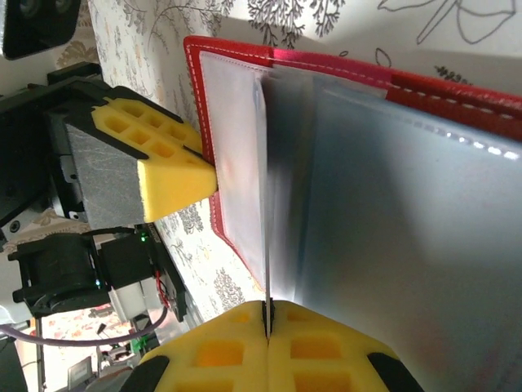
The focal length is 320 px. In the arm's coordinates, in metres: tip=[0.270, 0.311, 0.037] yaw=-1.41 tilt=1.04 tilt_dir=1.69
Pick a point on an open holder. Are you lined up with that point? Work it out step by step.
Open holder: at (457, 91)
Going straight down, the gripper lands at: (328, 288)
Error right in the picture ≈ 0.030 m
Error up in the picture ≈ 0.064 m
Picture right, in the arm's axes = (cos(yaw), sin(yaw)) = (cos(-1.41), sin(-1.41)) = (0.160, -0.987)
Picture up, in the arm's axes = (-sin(yaw), cos(yaw)) = (0.987, 0.160)
Move = error right × picture right + error up × picture up = 0.030 × (0.160, -0.987) + 0.064 × (0.987, 0.160) = (0.068, -0.019) m
New position = tip + move = (0.270, 0.311) + (0.068, -0.019) = (0.338, 0.292) m
Length of the move = √(0.068² + (-0.019)²) = 0.071 m
Lined up (within 0.02 m)? 0.071 ≥ 0.02, so no
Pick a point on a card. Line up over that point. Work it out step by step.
Card: at (391, 205)
Going straight down, the gripper lands at: (328, 288)
Error right in the picture ≈ 0.019 m
Error up in the picture ≈ 0.038 m
Picture right, in the arm's axes = (cos(yaw), sin(yaw)) = (cos(-1.41), sin(-1.41)) = (0.160, -0.987)
Picture up, in the arm's axes = (-sin(yaw), cos(yaw)) = (0.987, 0.160)
Move = error right × picture right + error up × picture up = 0.019 × (0.160, -0.987) + 0.038 × (0.987, 0.160) = (0.041, -0.013) m
New position = tip + move = (0.270, 0.311) + (0.041, -0.013) = (0.311, 0.298) m
Length of the move = √(0.041² + (-0.013)²) = 0.043 m
Already lined up (within 0.02 m)? 0.043 ≥ 0.02, so no
